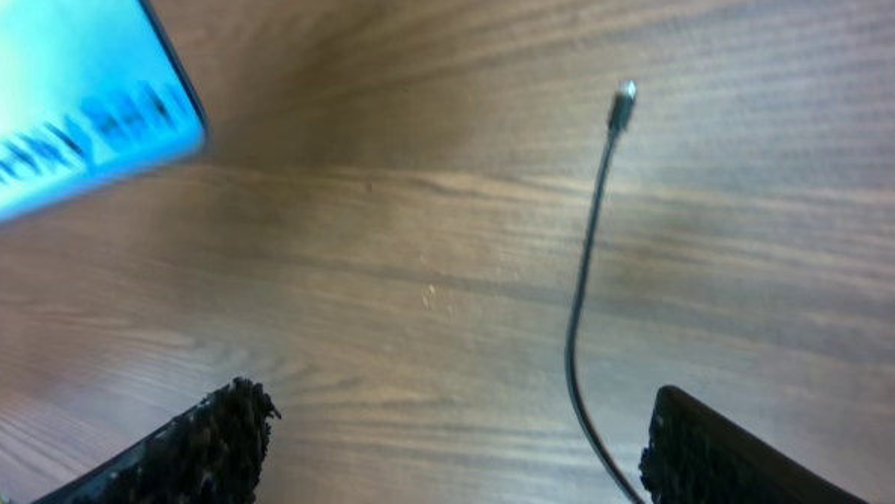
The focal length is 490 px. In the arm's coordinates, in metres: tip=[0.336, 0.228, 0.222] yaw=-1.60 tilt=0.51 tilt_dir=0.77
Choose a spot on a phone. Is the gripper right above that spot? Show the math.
Phone: at (94, 111)
Spot straight below the gripper: (601, 259)
Gap right in the picture ≈ -0.109 m
Gap up in the picture ≈ 0.063 m
Picture right, in the arm's axes = (cos(yaw), sin(yaw)) = (cos(-1.60), sin(-1.60)) = (-0.029, -1.000)
Picture up, in the arm's axes = (-sin(yaw), cos(yaw)) = (1.000, -0.029)
Move = gap right × picture right + gap up × picture up = -0.109 × (-0.029, -1.000) + 0.063 × (1.000, -0.029) = (0.066, 0.107) m
New position = tip + move = (0.336, 0.228) + (0.066, 0.107) = (0.402, 0.335) m
Length of the move = √(0.066² + 0.107²) = 0.126 m
Lined up (within 0.02 m)? 0.126 ≥ 0.02, so no
